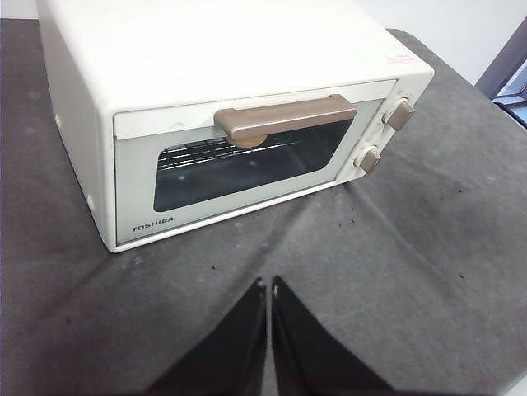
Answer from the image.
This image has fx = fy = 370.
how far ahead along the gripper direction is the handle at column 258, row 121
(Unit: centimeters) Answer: The handle at column 258, row 121: 18 centimeters.
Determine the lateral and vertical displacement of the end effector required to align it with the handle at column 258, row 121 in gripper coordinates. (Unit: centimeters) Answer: The gripper should go 1 centimeter left and 3 centimeters up.
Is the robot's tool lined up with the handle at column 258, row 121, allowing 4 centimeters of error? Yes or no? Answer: Yes
